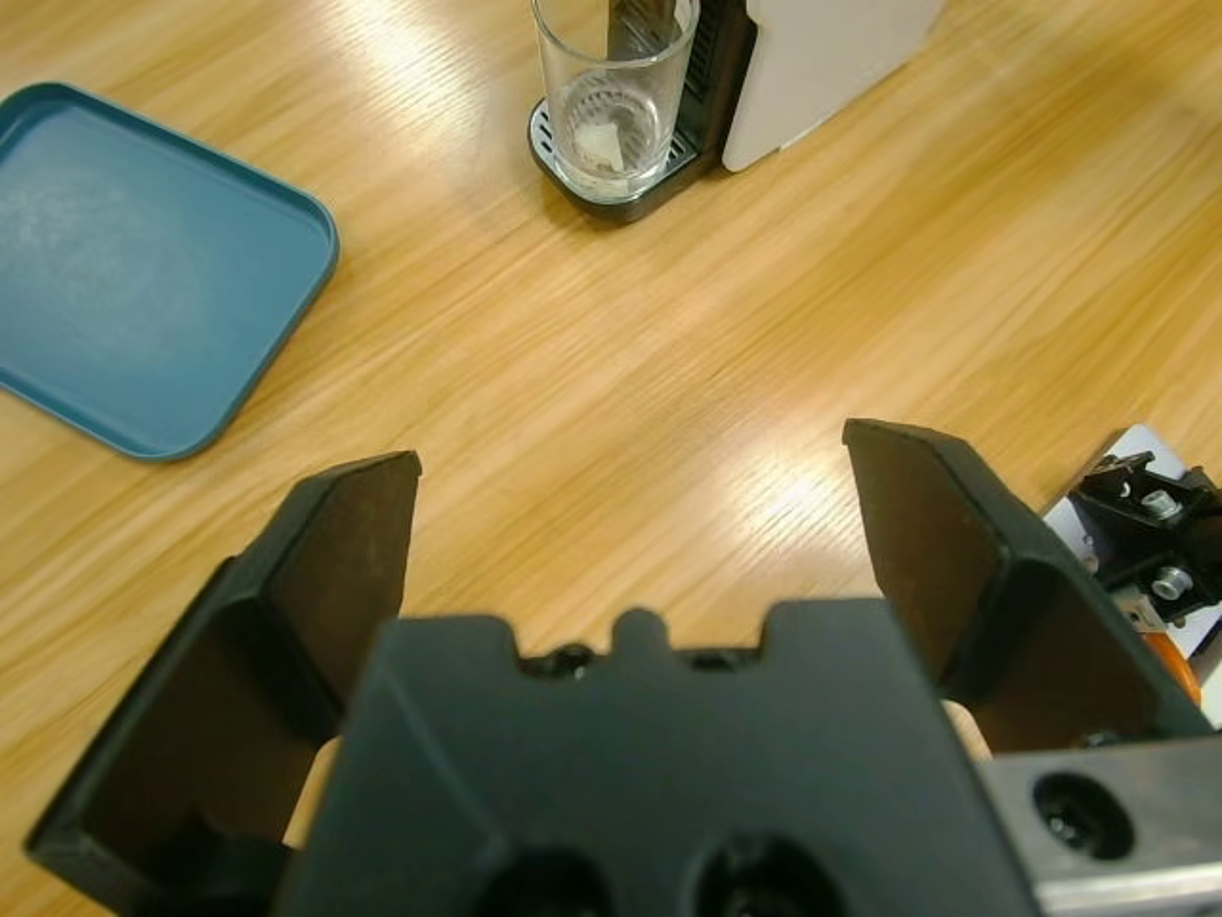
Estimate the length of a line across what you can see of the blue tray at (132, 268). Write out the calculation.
Real size ≈ 17.4 cm
Opposite edges: (59, 416), (189, 140)
Size in the image = sqrt((189 - 59)^2 + (416 - 140)^2) = 305 px
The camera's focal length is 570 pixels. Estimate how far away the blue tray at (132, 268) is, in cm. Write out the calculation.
Depth = focal length * real size / size in the image = 570 * 17.4 / 305 = 32.5 cm
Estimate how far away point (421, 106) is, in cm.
34.8
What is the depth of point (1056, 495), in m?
0.330
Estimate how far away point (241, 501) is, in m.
0.294
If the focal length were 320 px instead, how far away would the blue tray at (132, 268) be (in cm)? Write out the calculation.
Depth = focal length * real size / size in the image = 320 * 17.4 / 305 = 18.3 cm
